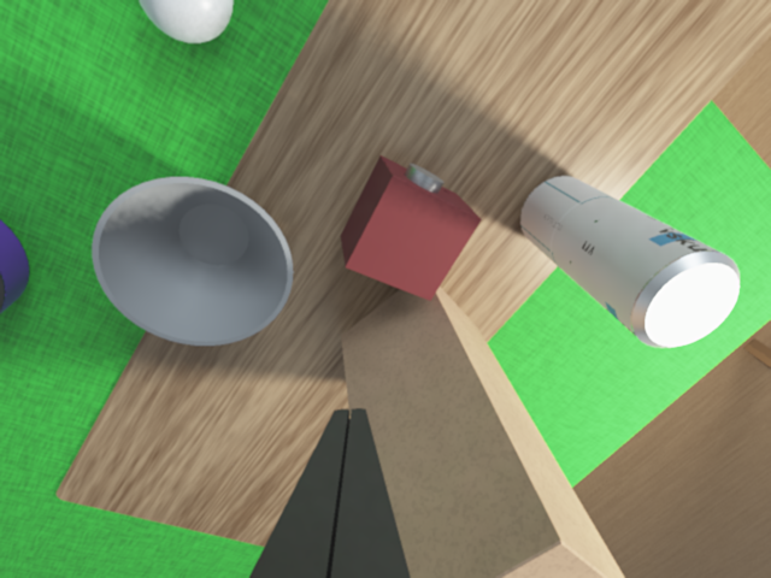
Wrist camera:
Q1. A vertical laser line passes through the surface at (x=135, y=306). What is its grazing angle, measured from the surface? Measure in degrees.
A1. 21

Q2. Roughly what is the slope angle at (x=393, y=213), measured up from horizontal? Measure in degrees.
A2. 0

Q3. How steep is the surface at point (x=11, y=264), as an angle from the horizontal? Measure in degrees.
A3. 90

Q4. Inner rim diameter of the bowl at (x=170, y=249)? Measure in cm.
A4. 9.8

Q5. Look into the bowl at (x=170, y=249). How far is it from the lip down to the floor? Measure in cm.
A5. 5.0

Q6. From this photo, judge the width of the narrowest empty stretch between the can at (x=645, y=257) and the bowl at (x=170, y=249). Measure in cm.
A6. 15.9

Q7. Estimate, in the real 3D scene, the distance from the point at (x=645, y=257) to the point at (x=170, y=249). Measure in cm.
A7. 27.0

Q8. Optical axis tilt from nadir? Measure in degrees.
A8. 31

